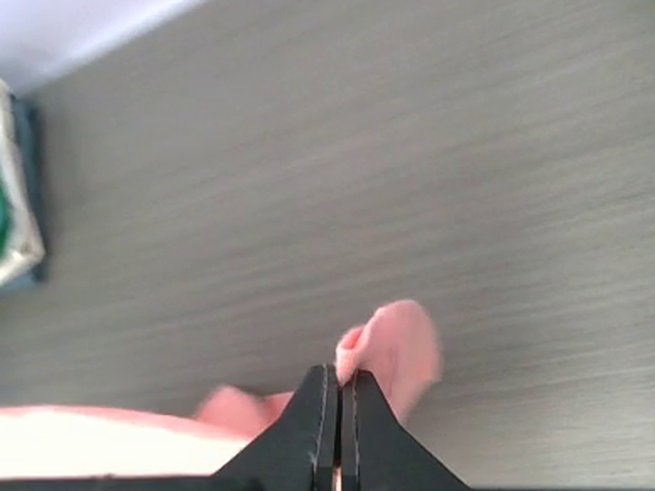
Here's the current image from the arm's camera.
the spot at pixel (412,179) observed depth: 52.3 centimeters
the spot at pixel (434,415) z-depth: 47.1 centimeters
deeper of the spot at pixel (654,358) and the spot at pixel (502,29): the spot at pixel (502,29)
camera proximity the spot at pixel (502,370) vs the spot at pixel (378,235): the spot at pixel (502,370)
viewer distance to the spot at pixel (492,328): 46.2 centimeters
